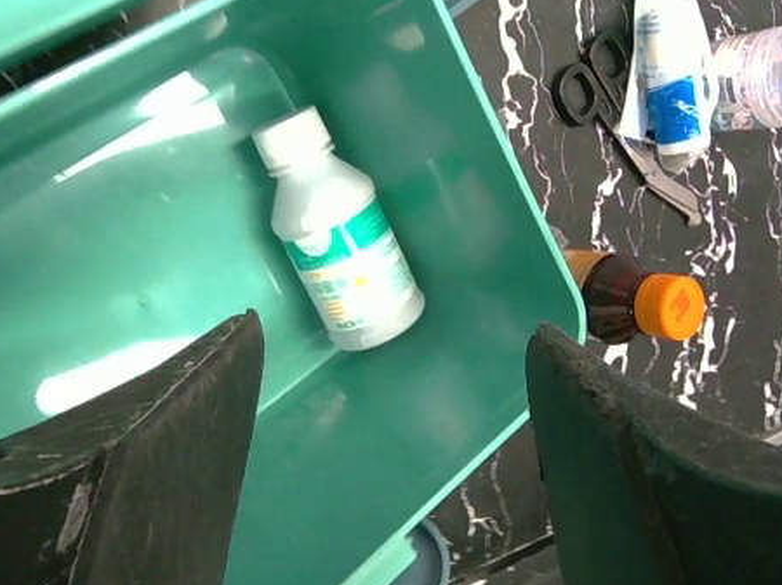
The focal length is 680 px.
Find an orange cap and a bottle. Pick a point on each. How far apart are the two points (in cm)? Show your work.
Orange cap: at (668, 306), depth: about 29.4 cm
Bottle: at (332, 228), depth: about 27.0 cm
Difference across the image: about 14.6 cm
Depth difference = 29.4 - 27.0 = 2.4 cm
Straight-line distance = sqrt(difference across the image^2 + depth difference^2) = sqrt(14.6^2 + 2.4^2) = 14.8 cm
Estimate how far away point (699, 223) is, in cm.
44.4
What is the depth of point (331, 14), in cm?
23.3
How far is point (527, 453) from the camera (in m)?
0.388
